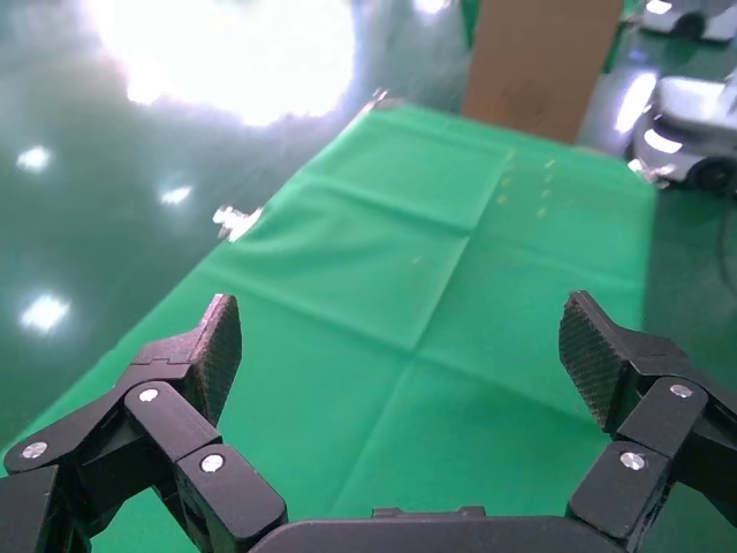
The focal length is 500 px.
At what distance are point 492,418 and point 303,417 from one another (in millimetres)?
217

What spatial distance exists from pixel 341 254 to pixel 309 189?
155 millimetres

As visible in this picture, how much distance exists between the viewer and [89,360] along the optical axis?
56.2 cm

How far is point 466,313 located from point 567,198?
0.372 m

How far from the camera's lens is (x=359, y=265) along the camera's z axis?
726 millimetres

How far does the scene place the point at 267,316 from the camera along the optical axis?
0.636m

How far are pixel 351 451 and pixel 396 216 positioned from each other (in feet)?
1.338

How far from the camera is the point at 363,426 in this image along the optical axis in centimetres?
55.0

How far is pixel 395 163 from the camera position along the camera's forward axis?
36.20 inches

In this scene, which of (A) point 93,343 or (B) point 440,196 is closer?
(A) point 93,343

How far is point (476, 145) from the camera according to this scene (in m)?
0.998

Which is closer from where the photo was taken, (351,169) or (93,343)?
(93,343)

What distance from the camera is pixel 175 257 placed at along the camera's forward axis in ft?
2.283

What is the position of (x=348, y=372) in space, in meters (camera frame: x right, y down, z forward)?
(-0.024, 0.114, 0.595)

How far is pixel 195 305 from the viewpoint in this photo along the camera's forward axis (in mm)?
635

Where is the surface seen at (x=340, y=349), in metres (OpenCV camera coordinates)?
(-0.035, 0.090, 0.618)

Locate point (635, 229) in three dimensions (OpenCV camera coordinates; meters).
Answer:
(0.466, -0.082, 0.874)

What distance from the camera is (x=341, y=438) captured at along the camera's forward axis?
1.760 feet

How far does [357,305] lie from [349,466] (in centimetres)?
22.1

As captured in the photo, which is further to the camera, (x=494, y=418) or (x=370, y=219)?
(x=370, y=219)

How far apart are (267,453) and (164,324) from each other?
21.6 centimetres
